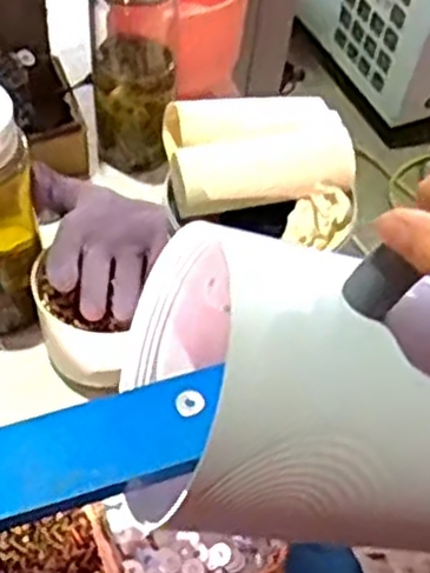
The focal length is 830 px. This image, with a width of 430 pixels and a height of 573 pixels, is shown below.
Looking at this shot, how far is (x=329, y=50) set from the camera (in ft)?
6.38

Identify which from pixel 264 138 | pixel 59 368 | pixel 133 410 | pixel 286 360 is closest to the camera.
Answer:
pixel 286 360

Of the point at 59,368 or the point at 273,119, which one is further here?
the point at 273,119

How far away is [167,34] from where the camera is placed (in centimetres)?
71.3

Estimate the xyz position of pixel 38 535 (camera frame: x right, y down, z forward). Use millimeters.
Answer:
(-111, 156, 500)

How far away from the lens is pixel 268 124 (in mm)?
702

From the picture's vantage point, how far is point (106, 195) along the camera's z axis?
0.64m

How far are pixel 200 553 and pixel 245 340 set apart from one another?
212 mm

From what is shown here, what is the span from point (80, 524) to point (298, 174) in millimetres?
341

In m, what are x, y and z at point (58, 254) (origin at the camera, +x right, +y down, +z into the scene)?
(-0.112, -0.021, 0.598)

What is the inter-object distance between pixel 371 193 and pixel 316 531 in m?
1.42

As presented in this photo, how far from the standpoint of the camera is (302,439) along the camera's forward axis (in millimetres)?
369

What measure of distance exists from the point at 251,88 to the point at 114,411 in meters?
1.22

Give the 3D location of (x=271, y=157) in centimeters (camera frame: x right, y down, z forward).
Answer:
(4.5, -10.1, 69.3)

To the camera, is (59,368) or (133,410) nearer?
(133,410)

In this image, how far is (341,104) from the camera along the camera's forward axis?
1996 millimetres

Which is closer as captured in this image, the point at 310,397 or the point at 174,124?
the point at 310,397

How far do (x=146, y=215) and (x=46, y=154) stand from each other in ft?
0.56

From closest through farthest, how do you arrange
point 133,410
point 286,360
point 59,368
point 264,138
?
point 286,360, point 133,410, point 59,368, point 264,138

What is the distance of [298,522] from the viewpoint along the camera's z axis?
41.1cm

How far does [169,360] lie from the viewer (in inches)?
20.33

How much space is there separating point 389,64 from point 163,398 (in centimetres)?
153.4

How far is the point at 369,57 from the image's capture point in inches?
73.68
